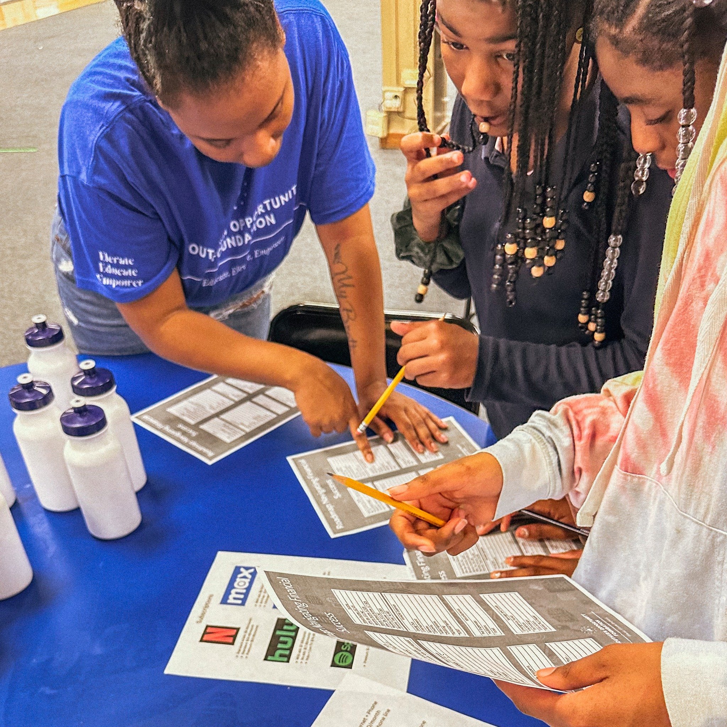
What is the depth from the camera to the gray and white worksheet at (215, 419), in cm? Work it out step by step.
Edge pixels: (133, 419), (298, 409)
Physical size across the view ≈ 31.3 cm
Size in the image = sqrt((298 - 133)^2 + (419 - 409)^2) = 165 px
Focal length ≈ 750 px
Depth = focal length * physical size / size in the image = 750 * 31.3 / 165 = 142.3 cm
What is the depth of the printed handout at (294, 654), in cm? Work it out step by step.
Edge pixels: (174, 646), (410, 665)
Physical size across the view ≈ 30.1 cm
Size in the image = sqrt((410 - 174)^2 + (665 - 646)^2) = 237 px
Depth = focal length * physical size / size in the image = 750 * 30.1 / 237 = 95.3 cm
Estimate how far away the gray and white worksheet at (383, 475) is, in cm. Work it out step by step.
Edge pixels: (304, 490), (478, 448)
Physical size across the view ≈ 30.5 cm
Size in the image = sqrt((478 - 304)^2 + (490 - 448)^2) = 179 px
Depth = focal length * physical size / size in the image = 750 * 30.5 / 179 = 127.8 cm
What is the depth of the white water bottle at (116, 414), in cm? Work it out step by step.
Edge pixels: (77, 374), (146, 482)
Physical size across the view ≈ 20.2 cm
Size in the image = sqrt((146 - 77)^2 + (482 - 374)^2) = 128 px
Depth = focal length * physical size / size in the image = 750 * 20.2 / 128 = 118.4 cm
